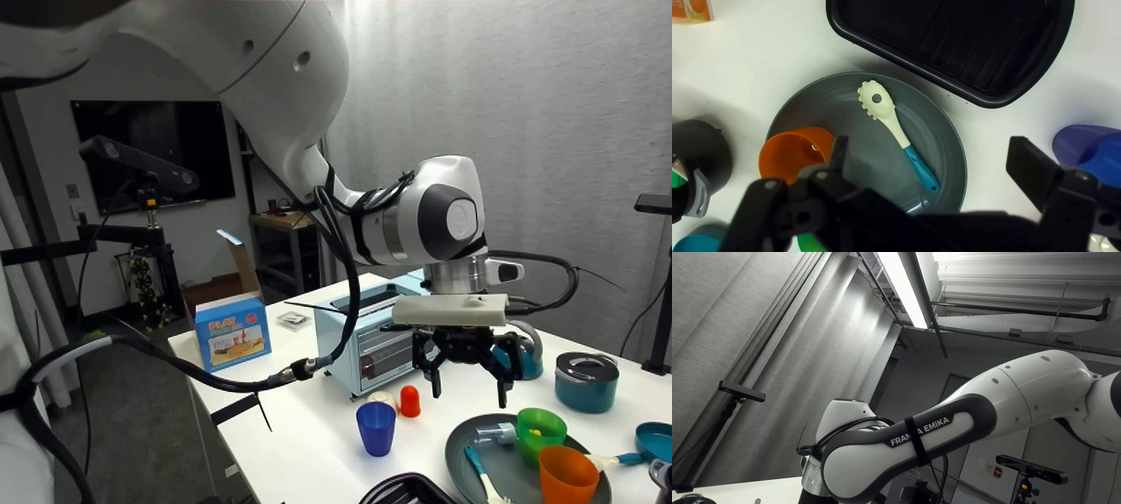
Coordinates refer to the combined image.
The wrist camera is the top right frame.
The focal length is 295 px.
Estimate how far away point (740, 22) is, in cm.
37.9
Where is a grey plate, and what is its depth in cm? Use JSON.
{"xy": [857, 105], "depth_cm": 37.2}
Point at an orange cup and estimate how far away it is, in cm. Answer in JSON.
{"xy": [788, 155], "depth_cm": 36.2}
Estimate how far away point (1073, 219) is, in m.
0.085
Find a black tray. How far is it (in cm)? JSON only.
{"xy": [949, 23], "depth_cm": 34.1}
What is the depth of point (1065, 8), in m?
0.299
